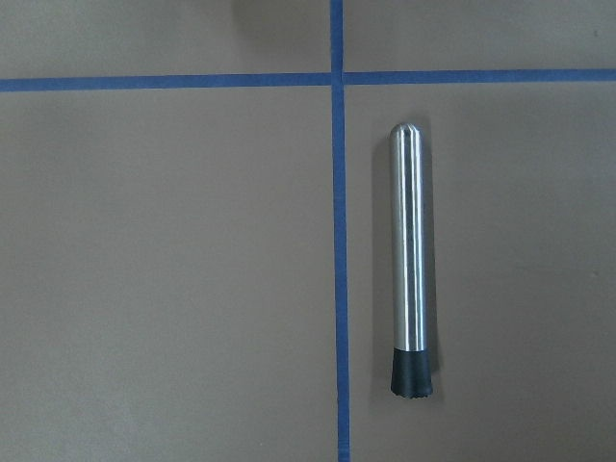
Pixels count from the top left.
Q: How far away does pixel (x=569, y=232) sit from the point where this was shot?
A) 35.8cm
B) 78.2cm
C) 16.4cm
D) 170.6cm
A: A) 35.8cm
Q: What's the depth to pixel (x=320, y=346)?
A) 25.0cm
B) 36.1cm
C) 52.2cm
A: B) 36.1cm
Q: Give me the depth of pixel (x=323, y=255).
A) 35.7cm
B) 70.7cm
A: A) 35.7cm
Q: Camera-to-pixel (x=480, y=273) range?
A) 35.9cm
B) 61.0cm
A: A) 35.9cm
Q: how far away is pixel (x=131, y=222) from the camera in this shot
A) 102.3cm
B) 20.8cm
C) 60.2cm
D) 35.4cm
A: D) 35.4cm
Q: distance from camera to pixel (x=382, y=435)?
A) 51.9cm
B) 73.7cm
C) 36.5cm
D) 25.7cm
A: C) 36.5cm
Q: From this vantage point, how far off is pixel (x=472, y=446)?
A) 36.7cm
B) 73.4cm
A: A) 36.7cm
